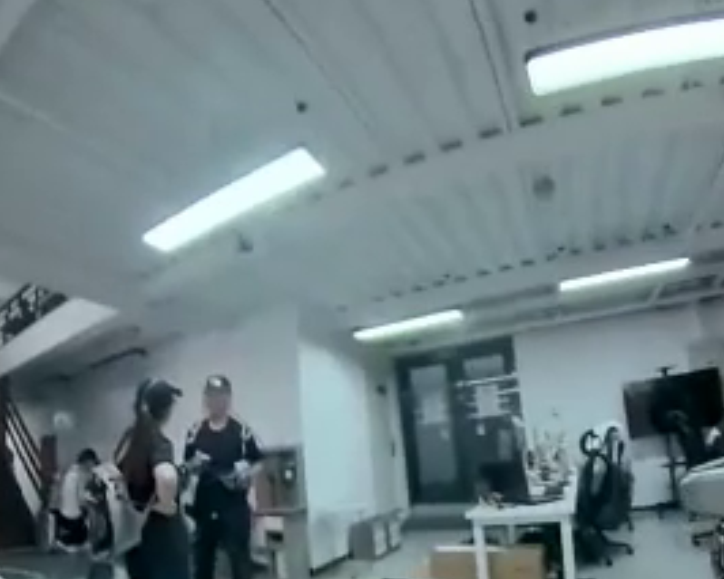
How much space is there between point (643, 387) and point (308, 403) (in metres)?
4.245

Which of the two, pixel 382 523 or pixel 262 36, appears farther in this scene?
pixel 382 523

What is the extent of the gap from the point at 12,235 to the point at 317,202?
8.307ft

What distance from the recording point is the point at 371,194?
302.6cm

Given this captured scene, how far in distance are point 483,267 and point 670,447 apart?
3.352 m

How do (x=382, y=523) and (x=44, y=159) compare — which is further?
(x=382, y=523)

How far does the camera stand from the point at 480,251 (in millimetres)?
4108

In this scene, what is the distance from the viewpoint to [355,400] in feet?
16.291

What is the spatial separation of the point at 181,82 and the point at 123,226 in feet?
4.987

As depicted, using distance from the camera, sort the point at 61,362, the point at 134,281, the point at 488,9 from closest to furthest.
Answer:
the point at 488,9, the point at 134,281, the point at 61,362

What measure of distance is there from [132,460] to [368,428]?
3.655 metres

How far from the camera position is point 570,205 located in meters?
3.398

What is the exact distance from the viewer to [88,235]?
311.1 cm

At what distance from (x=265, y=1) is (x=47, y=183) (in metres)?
1.932

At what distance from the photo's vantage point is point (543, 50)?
5.245 ft

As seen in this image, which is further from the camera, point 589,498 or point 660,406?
point 660,406

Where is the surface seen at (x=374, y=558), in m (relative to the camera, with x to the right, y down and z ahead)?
(0.115, 2.919, 3.835)

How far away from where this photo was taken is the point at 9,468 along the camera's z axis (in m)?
3.646

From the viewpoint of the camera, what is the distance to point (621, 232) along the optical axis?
12.435 feet

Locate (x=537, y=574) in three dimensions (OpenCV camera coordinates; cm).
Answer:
(108.2, 170.8, 197.5)

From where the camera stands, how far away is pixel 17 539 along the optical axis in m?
3.280

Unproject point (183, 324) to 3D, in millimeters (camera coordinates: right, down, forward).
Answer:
(-2218, 388, 4905)

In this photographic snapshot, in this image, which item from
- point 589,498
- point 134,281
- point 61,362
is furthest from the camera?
point 61,362
